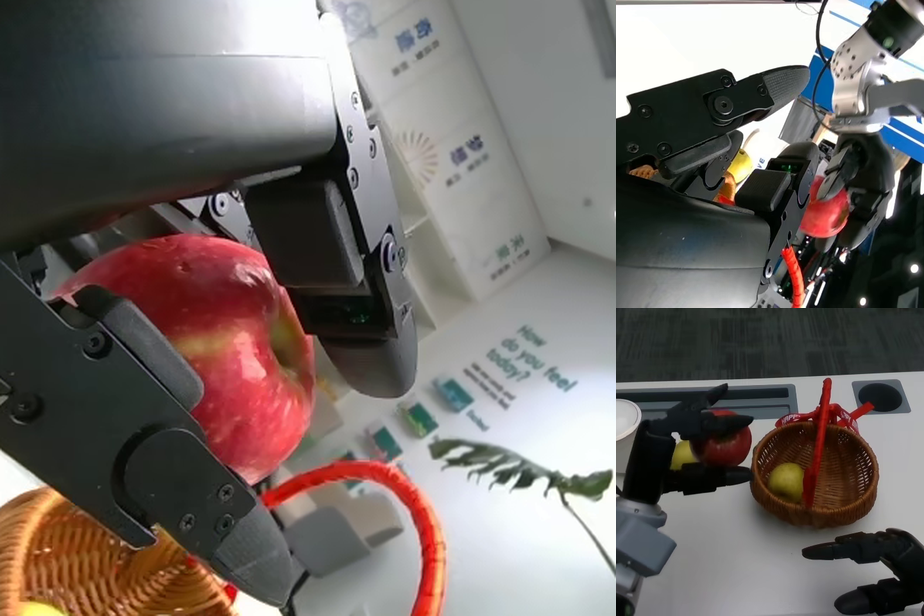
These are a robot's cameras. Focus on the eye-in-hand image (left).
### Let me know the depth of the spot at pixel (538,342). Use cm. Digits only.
345.1

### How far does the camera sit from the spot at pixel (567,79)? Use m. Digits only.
2.836

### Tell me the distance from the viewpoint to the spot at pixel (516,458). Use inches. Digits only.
73.5

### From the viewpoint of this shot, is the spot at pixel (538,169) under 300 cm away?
No.

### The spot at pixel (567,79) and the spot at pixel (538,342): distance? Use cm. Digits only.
154.9

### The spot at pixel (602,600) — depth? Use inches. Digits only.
87.8

